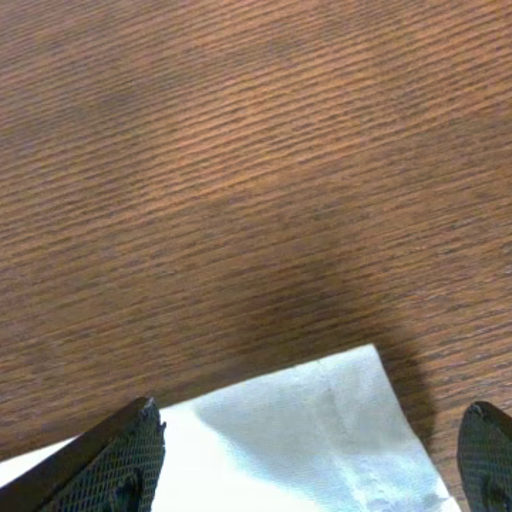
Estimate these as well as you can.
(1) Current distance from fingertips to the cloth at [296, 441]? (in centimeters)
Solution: 2.0
